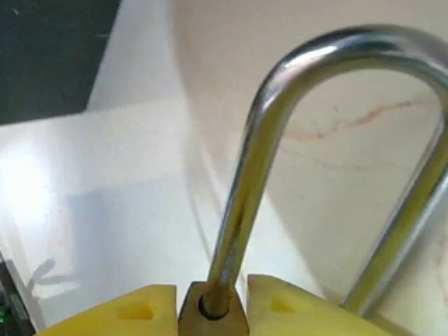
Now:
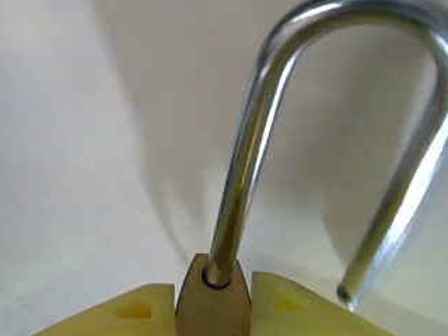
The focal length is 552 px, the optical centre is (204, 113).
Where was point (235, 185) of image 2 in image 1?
moved
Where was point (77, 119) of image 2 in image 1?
hidden
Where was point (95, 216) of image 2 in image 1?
out of view
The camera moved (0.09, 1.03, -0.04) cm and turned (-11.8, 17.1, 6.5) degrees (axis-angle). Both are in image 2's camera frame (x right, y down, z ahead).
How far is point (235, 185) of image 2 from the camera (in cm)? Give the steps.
In image 1: it moved, so can't triangulate
Depth by eye ≈ 8.4 cm
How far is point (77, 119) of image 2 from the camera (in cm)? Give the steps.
In image 1: hidden, so can't triangulate
Depth by eye ≈ 13.0 cm
